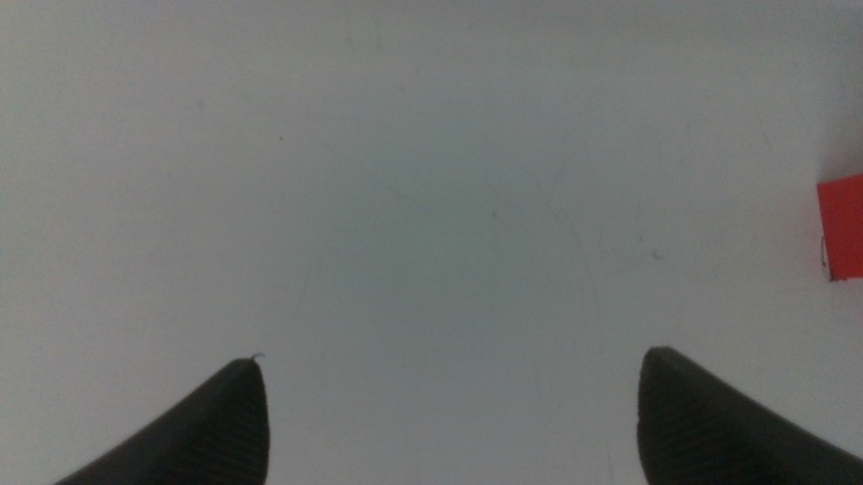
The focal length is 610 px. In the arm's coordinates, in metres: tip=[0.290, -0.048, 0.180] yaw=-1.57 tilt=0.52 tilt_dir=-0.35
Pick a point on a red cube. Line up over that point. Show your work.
Red cube: at (840, 193)
Going straight down, the gripper lands at: (375, 345)
Error right in the image ~ 0.242 m
Error up in the image ~ 0.067 m
Image right, in the arm's axes = (cos(yaw), sin(yaw)) = (cos(-1.57), sin(-1.57)) = (0.001, -1.000)
Image up, in the arm's axes = (-sin(yaw), cos(yaw)) = (1.000, 0.001)
Move = error right * image right + error up * image up = 0.242 * (0.001, -1.000) + 0.067 * (1.000, 0.001) = (0.067, -0.242) m
Goal = tip + move = (0.290, -0.048) + (0.067, -0.242) = (0.357, -0.290) m
Length of the move = sqrt(0.067**2 + (-0.242)**2) = 0.251 m
Lined up before moving (within 0.02 m)? 0.251 >= 0.02, so no
